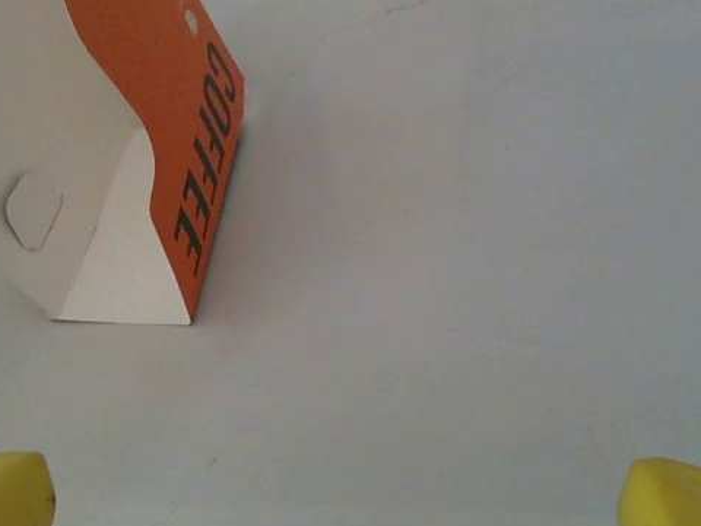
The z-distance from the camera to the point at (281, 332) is 7.2 in.
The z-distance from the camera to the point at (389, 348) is 6.9 in.
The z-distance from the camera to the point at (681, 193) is 7.9 in.
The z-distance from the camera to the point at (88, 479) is 6.3 in.
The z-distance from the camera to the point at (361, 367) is 6.8 in.
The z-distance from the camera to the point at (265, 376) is 6.9 in.
